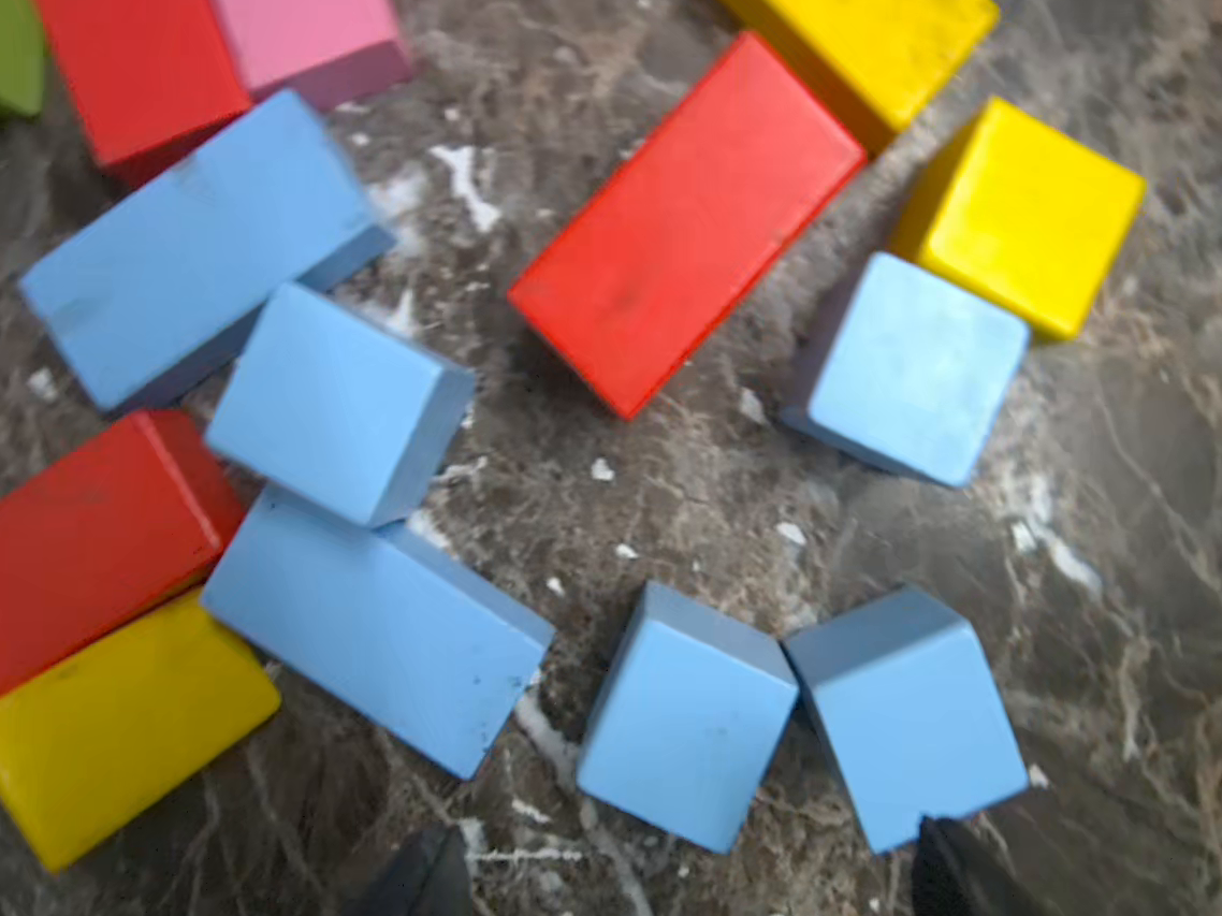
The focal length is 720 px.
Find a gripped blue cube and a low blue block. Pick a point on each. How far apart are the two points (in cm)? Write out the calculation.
Gripped blue cube: at (892, 668), depth ≈ 12.4 cm
Low blue block: at (148, 292), depth ≈ 13.3 cm
Gap across the image ≈ 14.8 cm
Depth gap = 13.3 − 12.4 = 0.9 cm
Distance = √(gap across the image² + depth gap²) = √(14.8² + 0.9²) = 14.8 cm
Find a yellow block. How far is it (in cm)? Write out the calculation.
Location: (84, 744)
Edges: (78, 654), (169, 791)
Size in the image = √((169 − 78)² + (791 − 654)²) = 164 px
Actual size ≈ 2.9 cm
Distance = focal length × actual size ÷ size in the image = 720 × 2.9 ÷ 164 = 12.7 cm
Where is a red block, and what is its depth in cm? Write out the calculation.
Location: (664, 252)
Edges: (566, 359), (810, 93)
Size in the image = √((810 − 566)² + (359 − 93)²) = 361 px
Actual size ≈ 5.8 cm
Distance = focal length × actual size ÷ size in the image = 720 × 5.8 ÷ 361 = 11.6 cm
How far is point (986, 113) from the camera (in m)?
0.122
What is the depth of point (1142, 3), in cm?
15.1
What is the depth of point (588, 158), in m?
0.149
